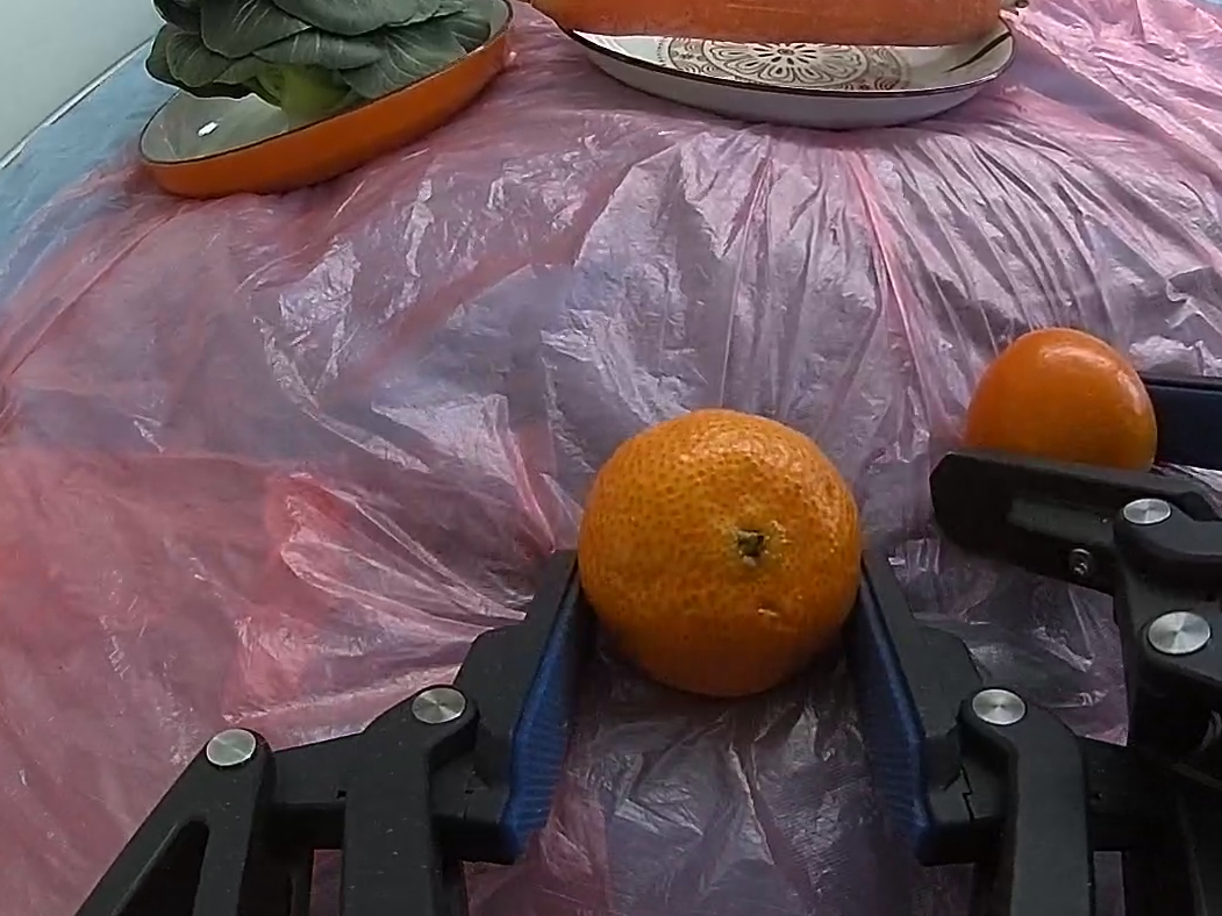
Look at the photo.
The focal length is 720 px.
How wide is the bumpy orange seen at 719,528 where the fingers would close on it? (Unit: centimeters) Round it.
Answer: 4 centimeters
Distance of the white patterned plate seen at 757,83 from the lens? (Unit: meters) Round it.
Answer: 0.22 meters
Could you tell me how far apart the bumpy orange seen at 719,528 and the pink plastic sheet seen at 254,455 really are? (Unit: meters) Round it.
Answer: 0.09 meters
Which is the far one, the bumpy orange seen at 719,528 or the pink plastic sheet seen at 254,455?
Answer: the pink plastic sheet
